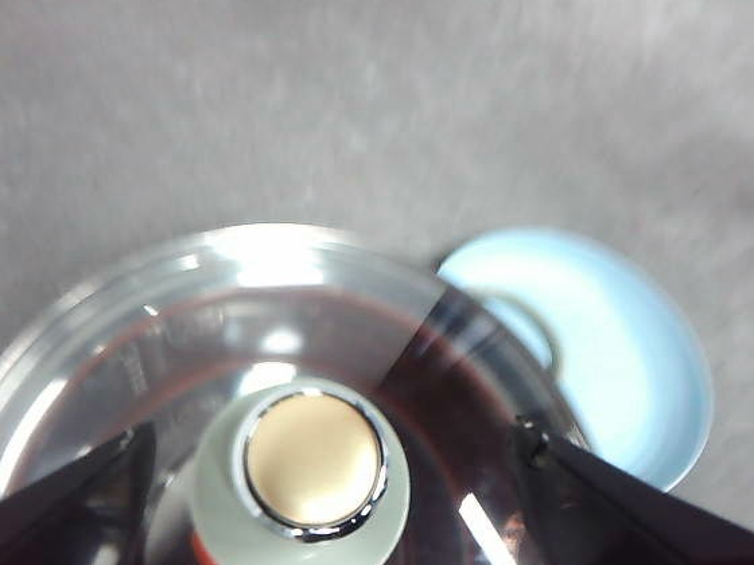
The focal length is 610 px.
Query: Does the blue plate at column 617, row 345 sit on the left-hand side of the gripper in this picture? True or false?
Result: False.
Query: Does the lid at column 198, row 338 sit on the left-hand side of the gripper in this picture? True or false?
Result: True.
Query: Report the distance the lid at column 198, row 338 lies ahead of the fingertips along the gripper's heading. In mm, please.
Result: 153
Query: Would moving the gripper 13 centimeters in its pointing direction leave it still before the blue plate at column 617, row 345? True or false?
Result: True.
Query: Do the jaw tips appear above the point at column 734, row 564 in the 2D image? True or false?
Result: True.
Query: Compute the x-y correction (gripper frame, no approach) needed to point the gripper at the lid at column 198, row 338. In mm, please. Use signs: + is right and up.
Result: [-64, -40]
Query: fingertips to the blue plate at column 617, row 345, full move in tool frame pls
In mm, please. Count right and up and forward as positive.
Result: [211, -108, 304]
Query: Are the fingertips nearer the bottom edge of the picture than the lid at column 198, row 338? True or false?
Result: True.
